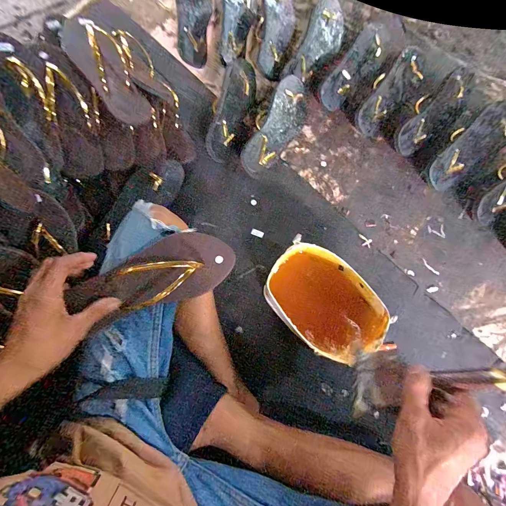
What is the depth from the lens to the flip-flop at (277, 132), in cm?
62.2
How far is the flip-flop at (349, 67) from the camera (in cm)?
65.4
